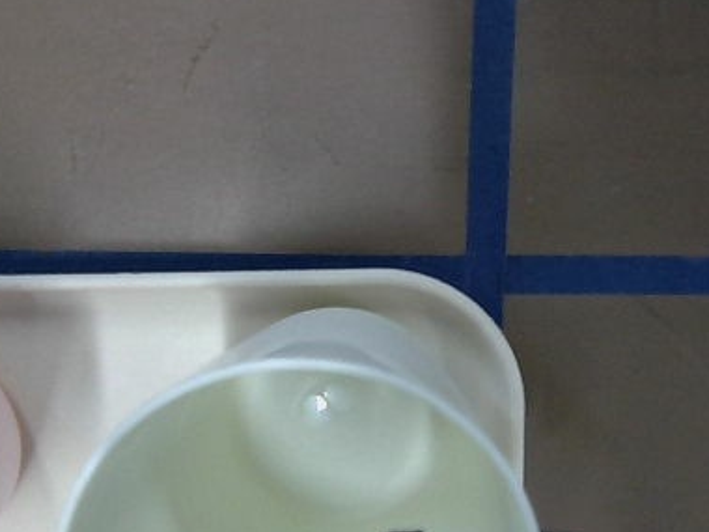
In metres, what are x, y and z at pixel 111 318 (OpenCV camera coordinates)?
(-0.059, 0.013, 0.218)

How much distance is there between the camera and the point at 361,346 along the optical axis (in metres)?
0.17

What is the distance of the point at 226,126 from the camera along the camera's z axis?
211 mm

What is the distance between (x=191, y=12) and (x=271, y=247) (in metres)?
0.06

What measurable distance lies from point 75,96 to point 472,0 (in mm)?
96

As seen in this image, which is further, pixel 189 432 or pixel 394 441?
pixel 394 441

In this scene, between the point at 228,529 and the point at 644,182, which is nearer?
the point at 228,529

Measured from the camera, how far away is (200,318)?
21.6cm

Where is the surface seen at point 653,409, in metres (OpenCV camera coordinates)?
(0.077, 0.037, 0.218)

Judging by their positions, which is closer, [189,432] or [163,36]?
[189,432]

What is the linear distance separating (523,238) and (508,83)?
0.124ft

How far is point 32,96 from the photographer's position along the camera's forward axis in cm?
21.2

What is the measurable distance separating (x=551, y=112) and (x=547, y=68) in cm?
1.1

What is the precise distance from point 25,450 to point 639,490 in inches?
6.21

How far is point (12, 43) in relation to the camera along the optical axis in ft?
0.69

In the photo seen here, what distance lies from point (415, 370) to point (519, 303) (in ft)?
0.18

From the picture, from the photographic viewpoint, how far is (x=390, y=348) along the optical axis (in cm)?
18.3

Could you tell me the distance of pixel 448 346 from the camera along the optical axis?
0.697 ft

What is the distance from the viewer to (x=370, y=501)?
211mm

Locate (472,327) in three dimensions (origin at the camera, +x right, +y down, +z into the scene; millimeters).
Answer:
(29, 15, 208)

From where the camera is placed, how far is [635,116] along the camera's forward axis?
205mm
